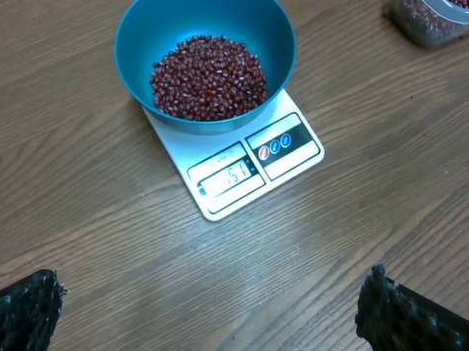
Determine if the end effector, advanced 9.8 centimeters along its pointing direction, would still be short of the white scale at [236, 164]. Write 1 for yes and 0 for no.
Answer: 1
How much more forward travel do the fingers need to be level with the blue bowl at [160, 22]? Reply in plain English.
Answer: Looks like 30.6 centimeters.
Say the move that gets the fingers lined up with the blue bowl. Reply in plain English.
Answer: 5.9 centimeters to the left and 7.1 centimeters up, roughly.
Relative to the gripper, is the white scale on the left? Write 1 for yes and 0 for no.
Answer: 0
